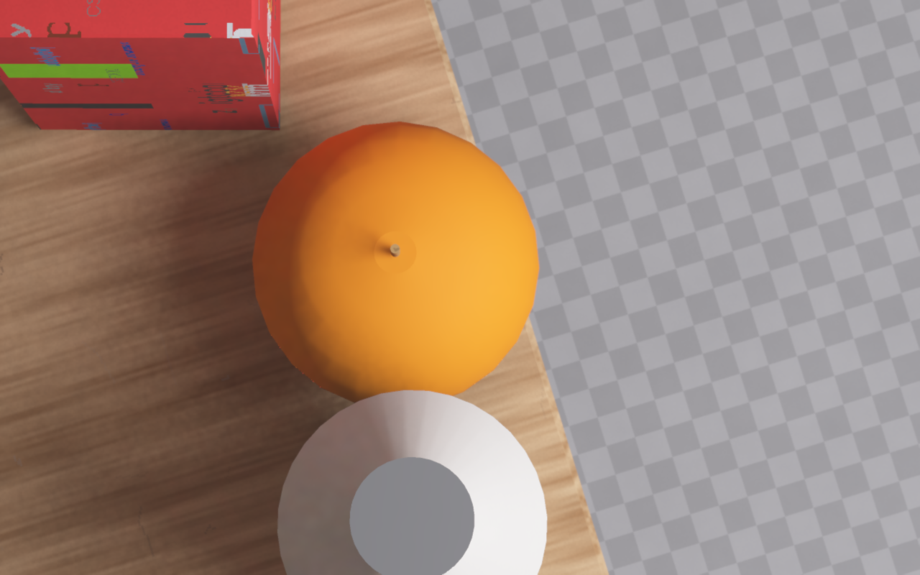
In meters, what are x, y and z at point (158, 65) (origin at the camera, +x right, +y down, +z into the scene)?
(-0.076, -0.056, 0.923)

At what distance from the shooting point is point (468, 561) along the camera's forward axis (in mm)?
895

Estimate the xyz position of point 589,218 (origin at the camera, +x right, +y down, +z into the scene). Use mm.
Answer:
(66, -35, 1857)

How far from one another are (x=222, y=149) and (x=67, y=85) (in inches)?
3.79

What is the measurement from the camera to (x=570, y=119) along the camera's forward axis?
6.107ft

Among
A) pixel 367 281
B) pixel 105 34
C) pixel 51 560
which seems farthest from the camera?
pixel 51 560

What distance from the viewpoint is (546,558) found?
1.038m

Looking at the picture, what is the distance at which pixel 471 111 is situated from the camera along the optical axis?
6.106ft

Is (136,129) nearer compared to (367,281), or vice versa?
(367,281)

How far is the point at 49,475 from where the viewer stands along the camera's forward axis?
1039 mm

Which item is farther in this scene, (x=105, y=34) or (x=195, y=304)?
(x=195, y=304)

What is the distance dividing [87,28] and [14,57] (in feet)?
0.126

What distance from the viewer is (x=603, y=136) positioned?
1.861 meters

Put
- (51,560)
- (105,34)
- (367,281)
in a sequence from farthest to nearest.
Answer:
1. (51,560)
2. (367,281)
3. (105,34)

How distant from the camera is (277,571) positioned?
103.7 centimetres

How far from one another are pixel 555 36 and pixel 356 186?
896 mm

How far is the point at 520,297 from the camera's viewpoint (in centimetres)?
99.1

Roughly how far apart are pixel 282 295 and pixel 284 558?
0.304 ft

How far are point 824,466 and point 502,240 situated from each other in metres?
0.887

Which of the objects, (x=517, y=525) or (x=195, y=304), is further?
(x=195, y=304)

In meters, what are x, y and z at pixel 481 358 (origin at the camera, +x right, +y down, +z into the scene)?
(0.006, 0.019, 0.990)

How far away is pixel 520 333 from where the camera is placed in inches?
39.44

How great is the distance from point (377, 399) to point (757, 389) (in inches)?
37.14
